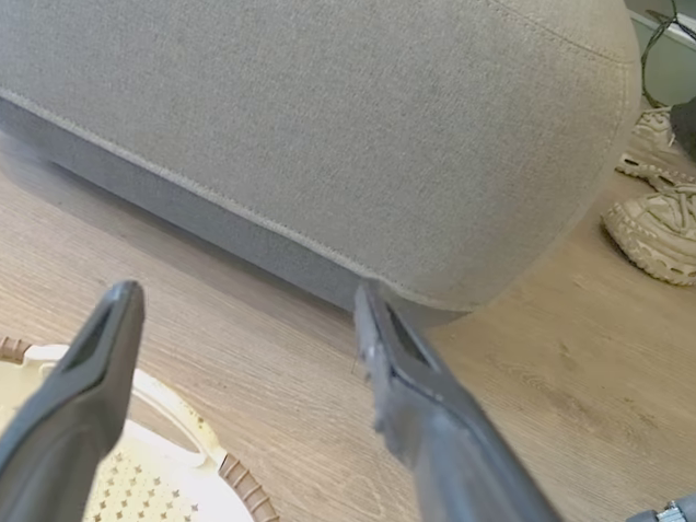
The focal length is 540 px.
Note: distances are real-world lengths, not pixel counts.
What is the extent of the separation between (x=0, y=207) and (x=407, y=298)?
1.304 ft

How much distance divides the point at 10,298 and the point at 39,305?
0.026 metres

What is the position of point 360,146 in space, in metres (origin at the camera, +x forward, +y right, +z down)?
(0.389, 0.008, -0.083)

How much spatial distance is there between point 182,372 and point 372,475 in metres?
0.185

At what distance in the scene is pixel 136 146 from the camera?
425 millimetres

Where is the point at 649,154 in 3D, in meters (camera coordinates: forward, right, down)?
(1.103, 0.571, -0.206)

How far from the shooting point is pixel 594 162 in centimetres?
39.6

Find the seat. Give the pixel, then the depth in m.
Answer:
(281,49), 0.357 m

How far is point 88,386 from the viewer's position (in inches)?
2.99

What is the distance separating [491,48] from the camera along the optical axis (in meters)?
0.345

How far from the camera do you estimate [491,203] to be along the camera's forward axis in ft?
1.313

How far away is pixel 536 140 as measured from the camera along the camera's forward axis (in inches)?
14.70

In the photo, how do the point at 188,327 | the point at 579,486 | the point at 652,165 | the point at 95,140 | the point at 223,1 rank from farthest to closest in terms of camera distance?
the point at 652,165 > the point at 579,486 > the point at 188,327 > the point at 95,140 > the point at 223,1

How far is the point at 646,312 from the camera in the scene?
33.01 inches

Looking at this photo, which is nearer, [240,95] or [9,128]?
[240,95]

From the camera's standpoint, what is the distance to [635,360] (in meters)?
0.747

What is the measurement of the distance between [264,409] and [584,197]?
0.308m

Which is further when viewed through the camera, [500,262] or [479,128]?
[500,262]
